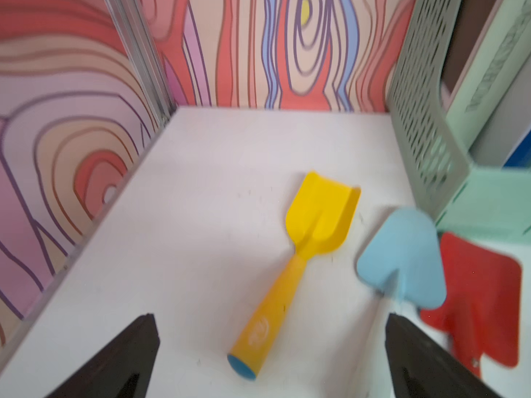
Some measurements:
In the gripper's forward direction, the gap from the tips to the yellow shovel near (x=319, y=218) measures 16.8 cm.
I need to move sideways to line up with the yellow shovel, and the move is 5.6 cm to the right.
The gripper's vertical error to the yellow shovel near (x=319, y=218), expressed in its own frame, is 6.0 cm down.
